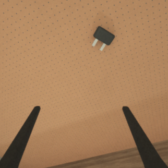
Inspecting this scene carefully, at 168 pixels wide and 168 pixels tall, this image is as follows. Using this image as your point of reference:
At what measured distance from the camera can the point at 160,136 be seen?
0.499 metres

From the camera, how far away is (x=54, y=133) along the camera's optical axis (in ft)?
1.536

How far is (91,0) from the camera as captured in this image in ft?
0.772

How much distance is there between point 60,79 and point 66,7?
0.586 ft

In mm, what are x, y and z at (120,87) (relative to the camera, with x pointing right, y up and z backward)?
(108, -10, -354)

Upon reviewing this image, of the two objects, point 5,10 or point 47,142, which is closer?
point 5,10

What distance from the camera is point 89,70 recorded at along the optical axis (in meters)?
0.320

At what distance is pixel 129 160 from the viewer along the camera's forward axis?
0.504m

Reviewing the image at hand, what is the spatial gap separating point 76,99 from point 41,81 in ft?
0.406

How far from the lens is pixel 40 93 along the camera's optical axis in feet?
1.167

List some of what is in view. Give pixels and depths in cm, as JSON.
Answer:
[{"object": "charger", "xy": [103, 37], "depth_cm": 25.9}]

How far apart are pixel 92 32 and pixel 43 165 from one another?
0.692m

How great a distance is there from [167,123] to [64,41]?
0.477 meters

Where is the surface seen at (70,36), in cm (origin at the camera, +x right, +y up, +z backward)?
(-3.2, 11.1, -27.1)

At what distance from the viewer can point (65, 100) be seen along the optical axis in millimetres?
375

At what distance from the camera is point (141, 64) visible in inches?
12.42
